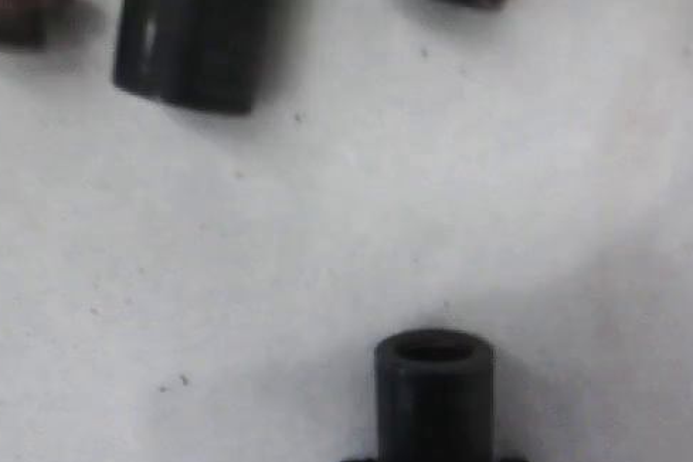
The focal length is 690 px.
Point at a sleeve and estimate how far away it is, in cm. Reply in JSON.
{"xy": [432, 435], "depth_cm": 10.2}
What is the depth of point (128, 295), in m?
0.11
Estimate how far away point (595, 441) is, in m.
0.12
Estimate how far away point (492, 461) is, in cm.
11.2
